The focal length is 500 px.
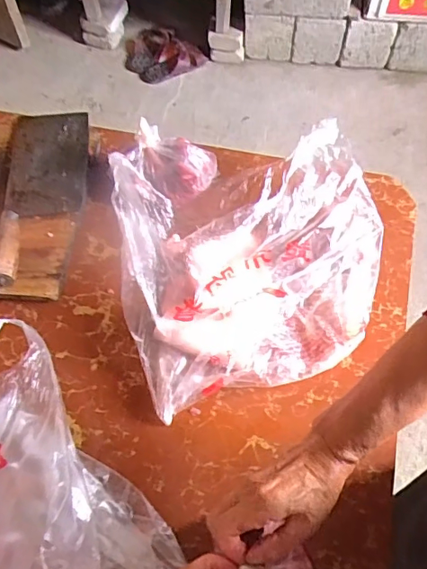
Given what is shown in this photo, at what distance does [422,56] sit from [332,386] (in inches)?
57.79

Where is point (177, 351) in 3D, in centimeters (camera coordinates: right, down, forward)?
(-4.1, 7.5, 56.4)

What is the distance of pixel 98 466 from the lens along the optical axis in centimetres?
51.4

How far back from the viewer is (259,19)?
1.622 meters

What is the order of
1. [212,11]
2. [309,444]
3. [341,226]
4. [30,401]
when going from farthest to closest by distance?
[212,11], [341,226], [30,401], [309,444]

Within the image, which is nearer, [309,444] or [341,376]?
[309,444]

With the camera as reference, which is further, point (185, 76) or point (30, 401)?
point (185, 76)

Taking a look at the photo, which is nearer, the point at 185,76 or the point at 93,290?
the point at 93,290

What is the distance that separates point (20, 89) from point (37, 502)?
1562 millimetres

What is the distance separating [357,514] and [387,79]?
61.53 inches

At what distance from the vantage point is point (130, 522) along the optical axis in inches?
18.96

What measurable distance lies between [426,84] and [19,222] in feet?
4.935

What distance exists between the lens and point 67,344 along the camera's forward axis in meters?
0.588

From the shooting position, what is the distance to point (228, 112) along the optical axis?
1.568 meters

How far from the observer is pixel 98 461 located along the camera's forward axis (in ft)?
1.698

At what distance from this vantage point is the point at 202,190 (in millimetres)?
650

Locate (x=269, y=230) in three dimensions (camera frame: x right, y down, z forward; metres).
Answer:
(0.063, -0.060, 0.565)

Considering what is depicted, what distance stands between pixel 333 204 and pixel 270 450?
0.948 ft

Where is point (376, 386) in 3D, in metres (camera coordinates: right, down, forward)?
(0.126, 0.079, 0.383)

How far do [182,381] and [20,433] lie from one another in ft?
0.559

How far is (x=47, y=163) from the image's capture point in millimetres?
692

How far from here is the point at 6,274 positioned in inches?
22.99

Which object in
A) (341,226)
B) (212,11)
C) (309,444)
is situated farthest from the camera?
(212,11)
